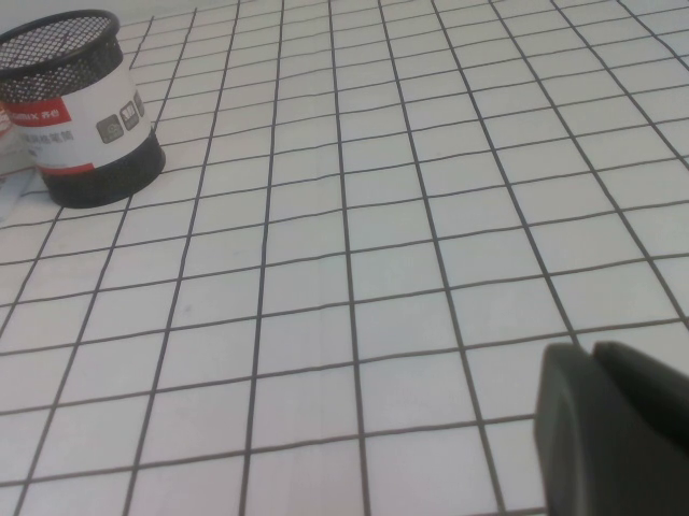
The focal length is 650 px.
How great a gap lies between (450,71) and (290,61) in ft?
0.480

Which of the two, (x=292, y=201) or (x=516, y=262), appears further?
(x=292, y=201)

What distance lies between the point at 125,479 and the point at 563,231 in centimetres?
24.1

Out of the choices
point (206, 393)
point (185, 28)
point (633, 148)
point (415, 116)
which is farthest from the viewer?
point (185, 28)

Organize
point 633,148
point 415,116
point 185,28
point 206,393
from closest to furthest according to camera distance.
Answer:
1. point 206,393
2. point 633,148
3. point 415,116
4. point 185,28

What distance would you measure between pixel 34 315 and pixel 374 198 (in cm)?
20.5

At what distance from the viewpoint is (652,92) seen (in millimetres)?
427

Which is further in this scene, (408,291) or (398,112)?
(398,112)

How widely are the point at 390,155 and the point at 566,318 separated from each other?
0.580 ft

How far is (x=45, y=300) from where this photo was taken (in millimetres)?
376

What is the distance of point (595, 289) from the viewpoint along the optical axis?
304 millimetres

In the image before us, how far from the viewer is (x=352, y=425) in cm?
27.2

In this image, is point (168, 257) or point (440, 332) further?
point (168, 257)

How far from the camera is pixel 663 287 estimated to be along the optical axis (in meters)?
0.298

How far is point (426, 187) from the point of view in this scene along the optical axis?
392 mm

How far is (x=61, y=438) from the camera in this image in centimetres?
29.7

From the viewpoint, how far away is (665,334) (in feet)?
0.908

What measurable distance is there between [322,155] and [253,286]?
0.426ft

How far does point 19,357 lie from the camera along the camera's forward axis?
1.128 ft

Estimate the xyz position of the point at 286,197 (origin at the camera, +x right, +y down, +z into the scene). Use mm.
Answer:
(-31, -43, 411)

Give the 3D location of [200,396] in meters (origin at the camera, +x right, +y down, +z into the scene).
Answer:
(-0.062, 0.060, 0.300)

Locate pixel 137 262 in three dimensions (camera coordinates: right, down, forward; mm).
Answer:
(-118, -2, 388)

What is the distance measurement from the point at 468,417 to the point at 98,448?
0.161 meters
